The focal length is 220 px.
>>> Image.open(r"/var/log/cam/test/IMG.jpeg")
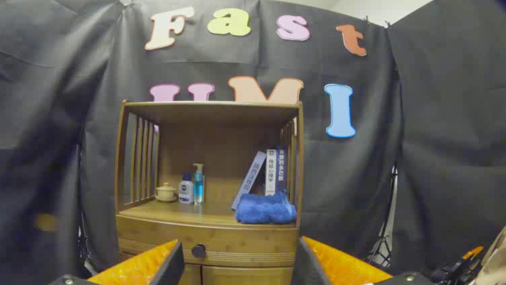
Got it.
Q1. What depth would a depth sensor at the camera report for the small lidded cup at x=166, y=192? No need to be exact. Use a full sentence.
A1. The estimated depth of the small lidded cup at x=166, y=192 from the camera is 825 mm.

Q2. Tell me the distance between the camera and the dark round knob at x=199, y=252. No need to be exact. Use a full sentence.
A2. The depth at the dark round knob at x=199, y=252 is 499 mm.

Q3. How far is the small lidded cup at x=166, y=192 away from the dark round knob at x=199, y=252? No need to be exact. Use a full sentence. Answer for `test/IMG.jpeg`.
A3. The distance from the small lidded cup at x=166, y=192 to the dark round knob at x=199, y=252 is 400 mm.

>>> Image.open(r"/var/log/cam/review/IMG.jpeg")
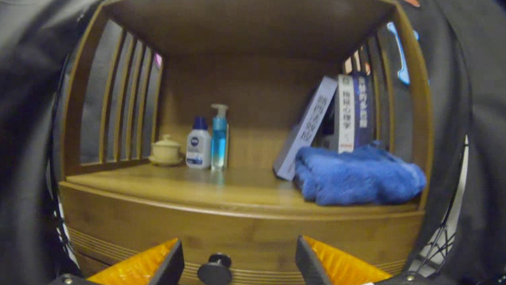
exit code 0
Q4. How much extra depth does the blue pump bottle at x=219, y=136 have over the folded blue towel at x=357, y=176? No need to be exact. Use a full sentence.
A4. The distance from the camera to the blue pump bottle at x=219, y=136 exceeds that to the folded blue towel at x=357, y=176 by 308 mm.

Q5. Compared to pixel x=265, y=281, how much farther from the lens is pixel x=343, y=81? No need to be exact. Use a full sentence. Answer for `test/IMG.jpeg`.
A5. Pixel x=343, y=81 is farther from the camera than pixel x=265, y=281 by 536 mm.

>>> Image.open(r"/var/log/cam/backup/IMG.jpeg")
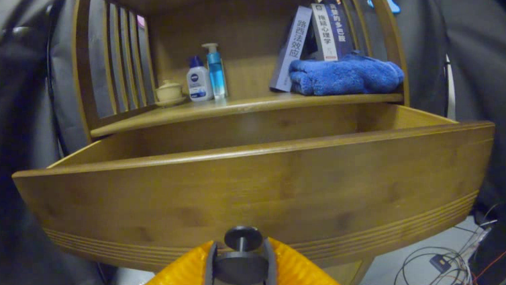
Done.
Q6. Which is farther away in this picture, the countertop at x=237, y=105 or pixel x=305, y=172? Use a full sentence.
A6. Of the countertop at x=237, y=105 and pixel x=305, y=172, the more distant from the viewpoint is the countertop at x=237, y=105.

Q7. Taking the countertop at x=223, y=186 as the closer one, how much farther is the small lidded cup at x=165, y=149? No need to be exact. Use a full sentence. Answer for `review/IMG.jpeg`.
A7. Along the viewing axis, the small lidded cup at x=165, y=149 lies beyond the countertop at x=223, y=186 by 182 mm.

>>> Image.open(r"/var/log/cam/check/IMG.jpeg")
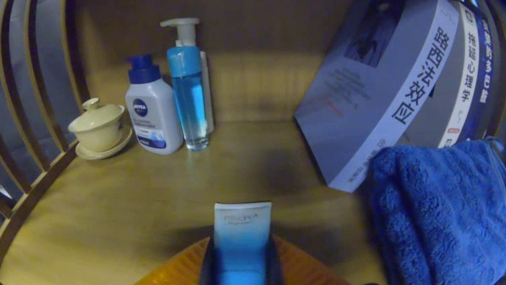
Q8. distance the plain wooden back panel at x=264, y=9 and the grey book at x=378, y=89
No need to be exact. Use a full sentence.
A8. The 3D distance between the plain wooden back panel at x=264, y=9 and the grey book at x=378, y=89 comes to 195 mm.

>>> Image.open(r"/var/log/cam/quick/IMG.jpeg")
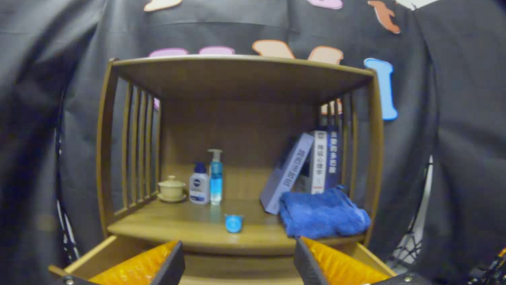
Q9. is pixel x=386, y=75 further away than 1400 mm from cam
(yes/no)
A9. no

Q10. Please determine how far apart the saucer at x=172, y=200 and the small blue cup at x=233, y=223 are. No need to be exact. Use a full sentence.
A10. A string stretched from the saucer at x=172, y=200 to the small blue cup at x=233, y=223 would measure 279 mm.

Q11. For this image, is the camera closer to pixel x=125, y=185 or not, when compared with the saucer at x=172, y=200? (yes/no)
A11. yes

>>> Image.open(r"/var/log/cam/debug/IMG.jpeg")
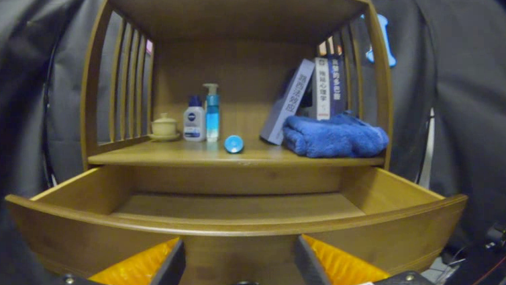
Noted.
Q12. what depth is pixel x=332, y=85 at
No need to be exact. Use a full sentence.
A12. The camera is separated from pixel x=332, y=85 by 521 mm.

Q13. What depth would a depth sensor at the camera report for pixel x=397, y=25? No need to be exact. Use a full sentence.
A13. The depth of pixel x=397, y=25 is 722 mm.

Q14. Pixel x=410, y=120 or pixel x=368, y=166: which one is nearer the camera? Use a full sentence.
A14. Looking at pixel x=410, y=120 and pixel x=368, y=166, the camera sits closer to pixel x=368, y=166.

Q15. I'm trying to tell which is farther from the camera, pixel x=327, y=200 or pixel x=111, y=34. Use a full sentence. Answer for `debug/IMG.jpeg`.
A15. Seen from the camera, of pixel x=327, y=200 and pixel x=111, y=34 the further one is pixel x=111, y=34.

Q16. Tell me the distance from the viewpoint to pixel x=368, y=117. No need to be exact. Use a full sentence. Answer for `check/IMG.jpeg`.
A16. The distance from the camera to pixel x=368, y=117 comes out to 177 mm.

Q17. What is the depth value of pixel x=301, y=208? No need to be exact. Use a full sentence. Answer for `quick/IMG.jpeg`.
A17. Pixel x=301, y=208 sits 426 mm from the camera.

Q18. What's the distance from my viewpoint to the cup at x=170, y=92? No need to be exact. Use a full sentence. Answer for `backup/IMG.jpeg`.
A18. The cup at x=170, y=92 lies at roughly 554 mm from the camera.

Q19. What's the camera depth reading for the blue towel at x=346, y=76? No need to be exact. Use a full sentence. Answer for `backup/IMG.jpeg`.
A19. The blue towel at x=346, y=76 sits 290 mm from the camera.

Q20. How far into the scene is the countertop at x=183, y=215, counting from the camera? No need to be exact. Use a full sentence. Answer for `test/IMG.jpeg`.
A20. The depth of the countertop at x=183, y=215 is 630 mm.

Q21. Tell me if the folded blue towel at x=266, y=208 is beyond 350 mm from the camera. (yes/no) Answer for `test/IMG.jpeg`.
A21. yes

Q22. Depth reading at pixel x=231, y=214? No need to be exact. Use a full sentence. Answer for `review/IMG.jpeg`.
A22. From where the picture was taken, pixel x=231, y=214 is about 229 mm away.

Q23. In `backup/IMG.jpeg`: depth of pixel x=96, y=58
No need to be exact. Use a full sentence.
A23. Pixel x=96, y=58 sits 560 mm from the camera.

